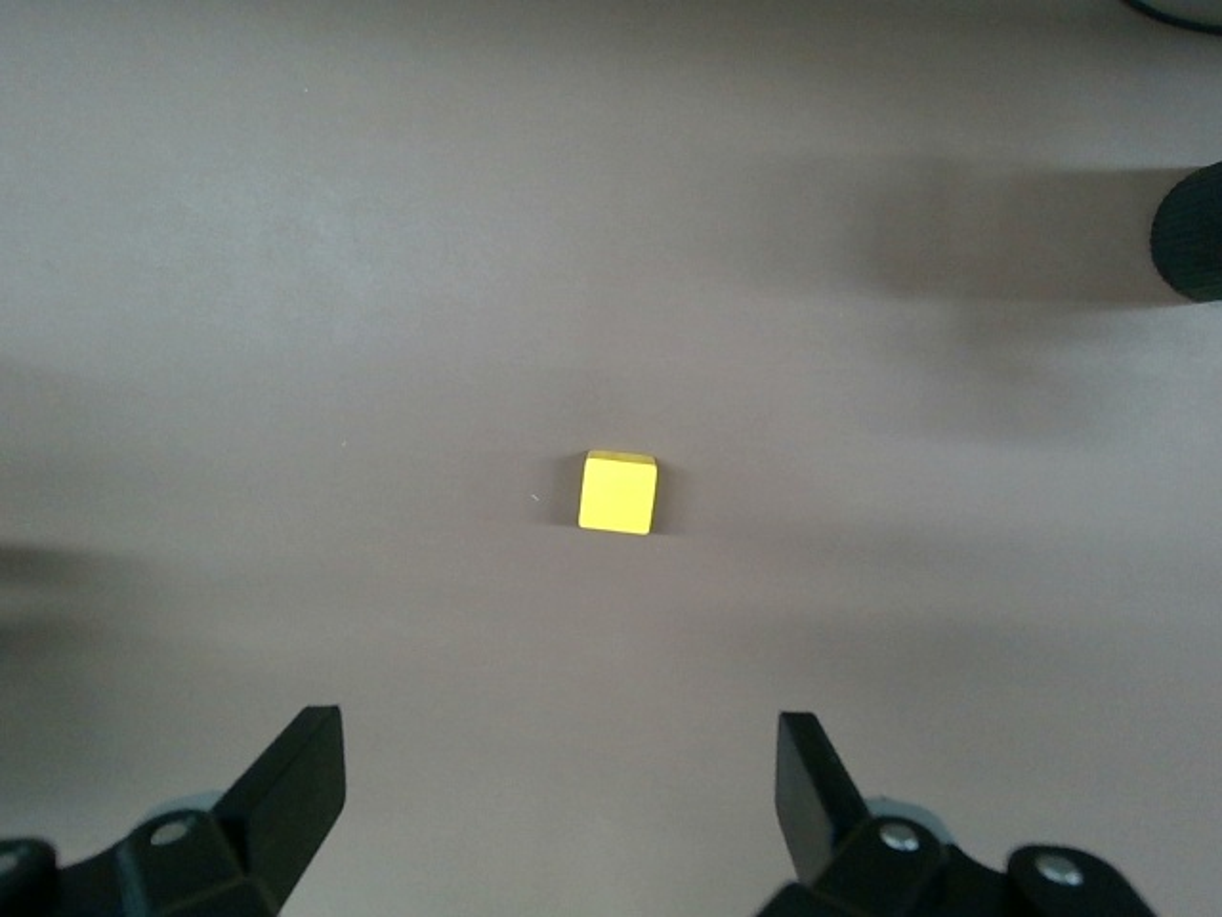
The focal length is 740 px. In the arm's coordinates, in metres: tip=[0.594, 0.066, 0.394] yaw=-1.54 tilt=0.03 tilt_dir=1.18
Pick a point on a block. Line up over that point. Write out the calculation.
Block: at (619, 493)
Where the gripper would land: (607, 495)
Offset right in the picture ≈ 0.008 m
Offset up in the picture ≈ 0.001 m
Picture right, in the arm's axes = (cos(yaw), sin(yaw)) = (cos(-1.54), sin(-1.54)) = (0.031, -1.000)
Picture up, in the arm's axes = (-sin(yaw), cos(yaw)) = (1.000, 0.031)
Move = offset right × picture right + offset up × picture up = 0.008 × (0.031, -1.000) + 0.001 × (1.000, 0.031) = (0.001, -0.008) m
New position = tip + move = (0.594, 0.066) + (0.001, -0.008) = (0.595, 0.058) m
Distance to move = √(0.001² + (-0.008)²) = 0.008 m
Lined up before the move (within 0.02 m)? 0.008 < 0.02, so yes
